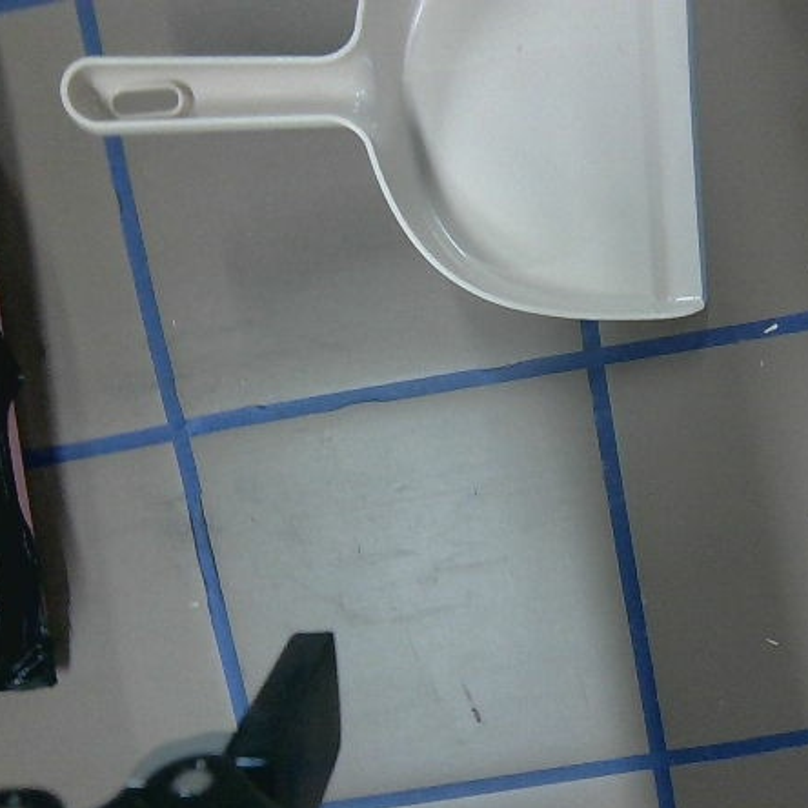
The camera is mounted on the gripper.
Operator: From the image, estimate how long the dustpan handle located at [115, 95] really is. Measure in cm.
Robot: 13.2cm
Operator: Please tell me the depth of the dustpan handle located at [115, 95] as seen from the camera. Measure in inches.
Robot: 14.9in
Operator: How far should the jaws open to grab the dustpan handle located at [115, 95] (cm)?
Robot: 2.9cm
